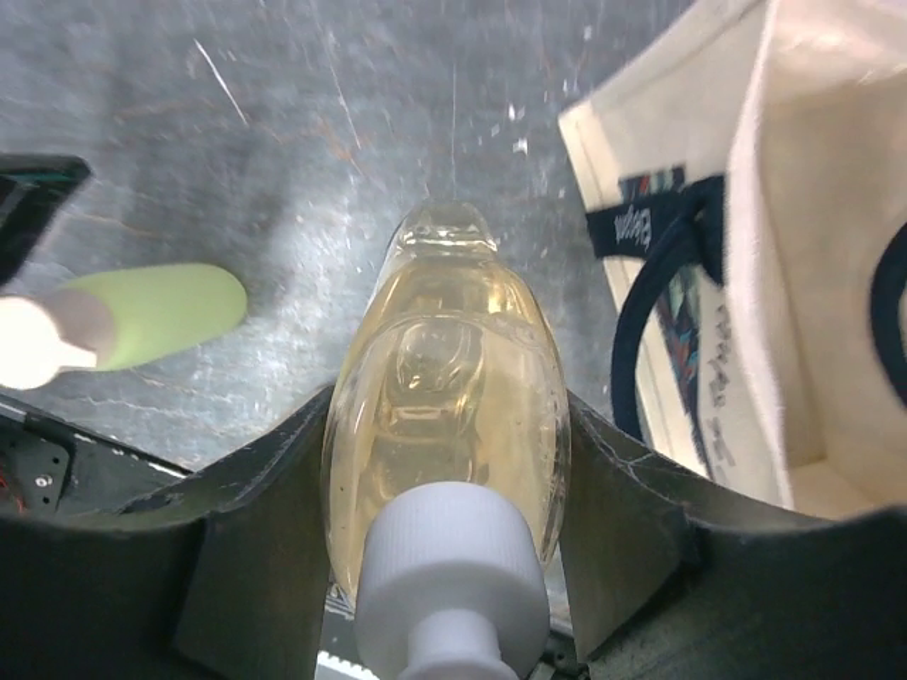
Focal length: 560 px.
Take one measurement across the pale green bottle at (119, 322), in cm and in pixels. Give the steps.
Real size ≈ 5.9 cm
Edges: (109, 272), (129, 367)
Size in pixels = sqrt((129 - 109)^2 + (367 - 272)^2) = 97 px
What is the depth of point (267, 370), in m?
0.455
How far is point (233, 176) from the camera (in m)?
0.427
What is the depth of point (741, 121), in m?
0.166
